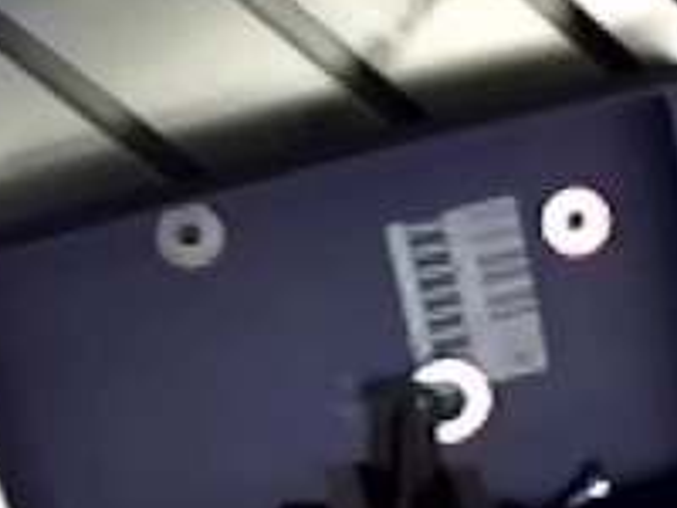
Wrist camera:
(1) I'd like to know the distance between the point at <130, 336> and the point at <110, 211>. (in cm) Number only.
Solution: 3.9
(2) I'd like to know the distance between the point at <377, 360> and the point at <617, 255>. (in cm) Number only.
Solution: 7.3
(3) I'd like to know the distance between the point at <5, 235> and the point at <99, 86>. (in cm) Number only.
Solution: 4.7
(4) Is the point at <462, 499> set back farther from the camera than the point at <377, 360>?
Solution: nope
